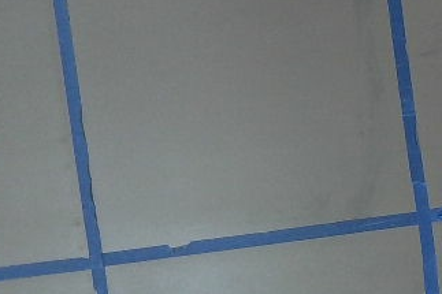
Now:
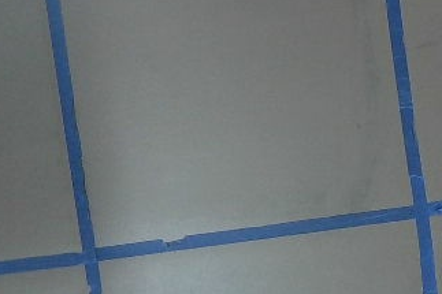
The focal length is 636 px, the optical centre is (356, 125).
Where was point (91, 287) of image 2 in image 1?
[97, 292]
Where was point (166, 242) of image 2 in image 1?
[172, 248]
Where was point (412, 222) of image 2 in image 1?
[415, 228]
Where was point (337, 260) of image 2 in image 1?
[340, 266]
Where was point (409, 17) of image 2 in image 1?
[412, 26]
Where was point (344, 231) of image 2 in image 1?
[347, 237]
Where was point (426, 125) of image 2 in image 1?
[428, 132]
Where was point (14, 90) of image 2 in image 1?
[23, 98]
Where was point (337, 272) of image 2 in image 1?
[340, 278]
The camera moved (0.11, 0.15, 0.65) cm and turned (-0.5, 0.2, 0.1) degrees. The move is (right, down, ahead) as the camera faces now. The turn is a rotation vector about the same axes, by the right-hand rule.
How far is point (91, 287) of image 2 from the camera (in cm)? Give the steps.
Match in image 1: (97, 292)
Lens distortion: small
With the camera's turn undone = (97, 292) rotated by (0.5, -0.2, -0.1) degrees = (95, 287)
Disparity in x = 95 - 91 = 4 px, too small to triangulate
Estimated depth: about 46.4 cm
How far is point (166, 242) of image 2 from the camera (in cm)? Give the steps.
Match in image 1: (172, 248)
Lens distortion: small
With the camera's turn undone = (172, 248) rotated by (0.5, -0.2, -0.1) degrees = (170, 243)
Disparity in x = 170 - 166 = 4 px, too small to triangulate
Estimated depth: about 46.4 cm
